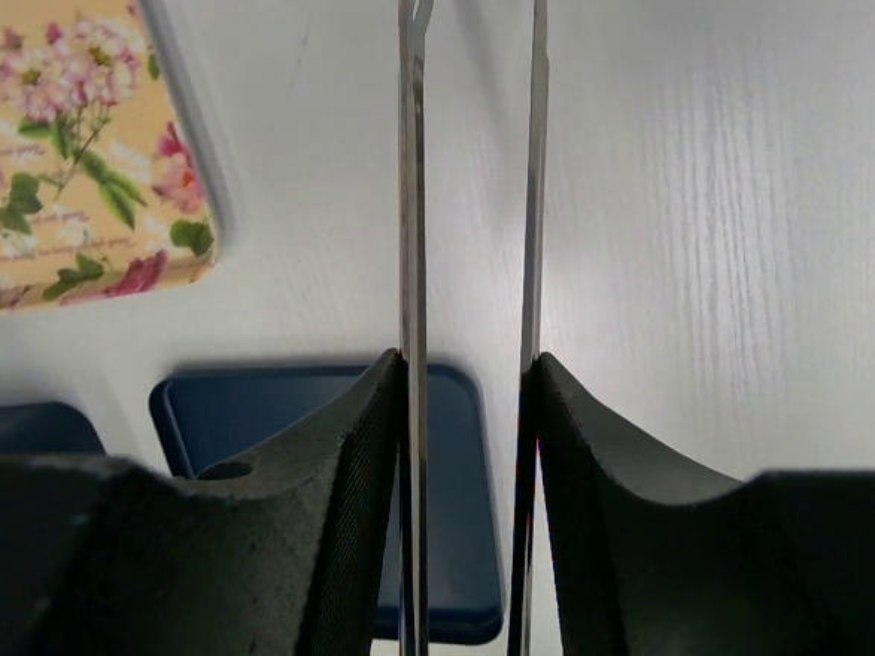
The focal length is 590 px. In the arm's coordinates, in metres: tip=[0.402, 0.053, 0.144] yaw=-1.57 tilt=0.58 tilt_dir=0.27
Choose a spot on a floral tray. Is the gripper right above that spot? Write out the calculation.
Floral tray: pixel (105, 207)
Going straight down, the gripper lands at: (520, 253)
Offset right in the picture ≈ -0.207 m
Offset up in the picture ≈ 0.015 m
Picture right, in the arm's axes = (cos(yaw), sin(yaw)) = (cos(-1.57), sin(-1.57)) = (0.001, -1.000)
Picture up, in the arm's axes = (-sin(yaw), cos(yaw)) = (1.000, 0.001)
Move = offset right · picture right + offset up · picture up = -0.207 · (0.001, -1.000) + 0.015 · (1.000, 0.001) = (0.015, 0.207) m
Target = tip + move = (0.402, 0.053) + (0.015, 0.207) = (0.417, 0.260) m
Distance to move = √(0.015² + 0.207²) = 0.208 m
Lined up (within 0.02 m)? 0.208 ≥ 0.02, so no
